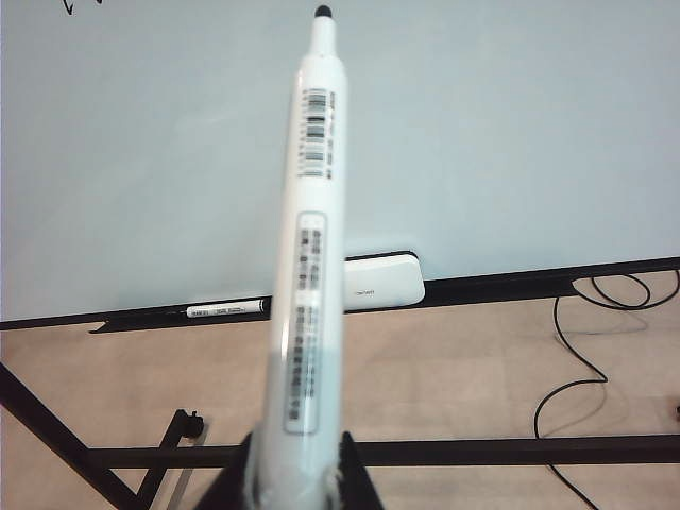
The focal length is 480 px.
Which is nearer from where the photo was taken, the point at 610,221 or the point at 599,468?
the point at 610,221

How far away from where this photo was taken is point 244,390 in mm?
1421

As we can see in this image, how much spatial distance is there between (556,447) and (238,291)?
1.693 ft

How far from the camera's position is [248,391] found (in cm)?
141.4

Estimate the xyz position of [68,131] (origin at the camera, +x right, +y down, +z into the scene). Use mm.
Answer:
(-284, -125, 496)

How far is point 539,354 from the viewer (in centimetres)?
124.0

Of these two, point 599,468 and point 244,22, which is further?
point 599,468

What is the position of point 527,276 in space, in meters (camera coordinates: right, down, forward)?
(0.195, 0.025, 0.521)

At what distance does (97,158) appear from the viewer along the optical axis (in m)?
0.513

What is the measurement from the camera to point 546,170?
0.445 metres

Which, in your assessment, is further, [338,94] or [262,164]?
[262,164]

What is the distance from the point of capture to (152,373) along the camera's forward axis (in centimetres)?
159.1

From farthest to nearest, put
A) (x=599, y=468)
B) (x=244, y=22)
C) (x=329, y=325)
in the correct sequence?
(x=599, y=468)
(x=244, y=22)
(x=329, y=325)

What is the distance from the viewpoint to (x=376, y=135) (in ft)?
1.471

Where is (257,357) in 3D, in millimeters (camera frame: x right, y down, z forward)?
(-277, 326, 1514)

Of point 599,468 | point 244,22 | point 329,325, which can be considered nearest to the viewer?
point 329,325

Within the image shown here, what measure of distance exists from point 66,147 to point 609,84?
0.520m

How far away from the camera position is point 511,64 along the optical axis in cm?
39.2

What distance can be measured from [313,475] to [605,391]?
1220mm

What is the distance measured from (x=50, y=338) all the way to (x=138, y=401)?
27.02 inches

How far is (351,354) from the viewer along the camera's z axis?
1415 mm

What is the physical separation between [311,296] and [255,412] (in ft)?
4.401

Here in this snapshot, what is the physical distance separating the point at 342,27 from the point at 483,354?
106.9cm
